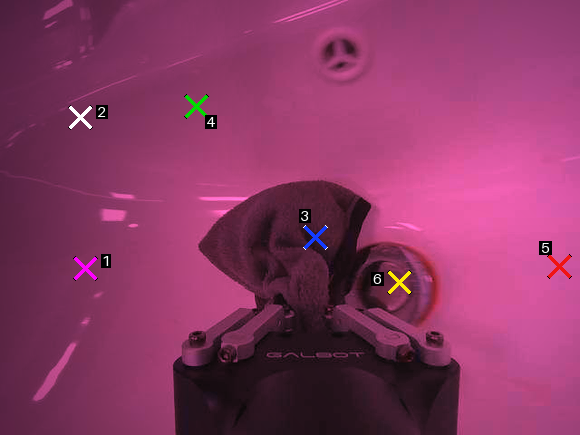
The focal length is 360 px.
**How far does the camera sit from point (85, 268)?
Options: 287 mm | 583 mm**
287 mm

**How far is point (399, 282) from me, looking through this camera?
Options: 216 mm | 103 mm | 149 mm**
216 mm

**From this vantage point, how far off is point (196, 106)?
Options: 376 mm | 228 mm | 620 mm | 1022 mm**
228 mm

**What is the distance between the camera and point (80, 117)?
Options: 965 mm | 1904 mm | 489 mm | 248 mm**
248 mm

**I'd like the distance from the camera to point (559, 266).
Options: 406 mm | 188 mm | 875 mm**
188 mm

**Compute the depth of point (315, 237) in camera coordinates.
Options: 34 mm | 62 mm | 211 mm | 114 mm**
211 mm

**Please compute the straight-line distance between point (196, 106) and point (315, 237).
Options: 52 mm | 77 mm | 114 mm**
114 mm

